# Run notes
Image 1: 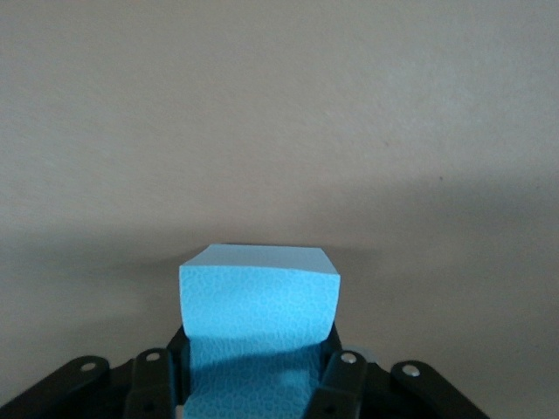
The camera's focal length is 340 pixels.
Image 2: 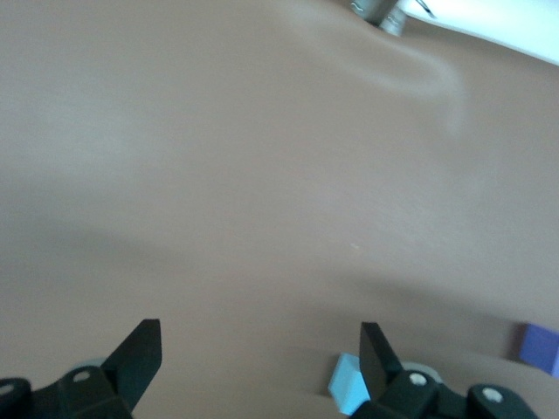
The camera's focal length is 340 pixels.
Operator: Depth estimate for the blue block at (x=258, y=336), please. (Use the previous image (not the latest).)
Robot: 12.2 centimetres
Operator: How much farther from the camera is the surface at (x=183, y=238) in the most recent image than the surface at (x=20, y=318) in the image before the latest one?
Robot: 30.1 centimetres
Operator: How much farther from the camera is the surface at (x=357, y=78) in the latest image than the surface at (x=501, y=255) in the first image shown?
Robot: 29.8 centimetres
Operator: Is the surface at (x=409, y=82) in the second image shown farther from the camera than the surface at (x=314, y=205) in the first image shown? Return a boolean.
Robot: true
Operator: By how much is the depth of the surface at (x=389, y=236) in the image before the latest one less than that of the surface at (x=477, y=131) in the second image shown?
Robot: 32.3 centimetres
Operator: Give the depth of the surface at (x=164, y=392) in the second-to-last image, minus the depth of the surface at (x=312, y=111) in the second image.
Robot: -40.5 centimetres
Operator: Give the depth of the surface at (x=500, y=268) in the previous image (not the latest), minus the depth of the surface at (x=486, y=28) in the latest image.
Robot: -28.8 centimetres
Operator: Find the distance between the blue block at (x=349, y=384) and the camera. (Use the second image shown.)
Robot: 45.2 centimetres
